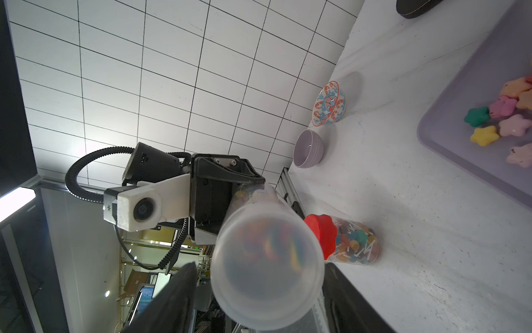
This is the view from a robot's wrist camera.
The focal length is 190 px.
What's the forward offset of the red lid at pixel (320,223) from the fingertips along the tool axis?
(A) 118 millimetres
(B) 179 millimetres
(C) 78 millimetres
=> B
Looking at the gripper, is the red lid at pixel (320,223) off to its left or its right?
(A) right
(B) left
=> A
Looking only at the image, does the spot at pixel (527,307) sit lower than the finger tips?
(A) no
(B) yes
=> B
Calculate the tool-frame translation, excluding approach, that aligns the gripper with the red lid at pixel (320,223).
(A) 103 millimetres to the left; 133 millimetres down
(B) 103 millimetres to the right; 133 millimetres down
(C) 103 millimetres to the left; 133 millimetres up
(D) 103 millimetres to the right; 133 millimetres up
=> B
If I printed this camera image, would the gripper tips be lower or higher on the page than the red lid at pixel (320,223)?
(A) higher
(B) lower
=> B
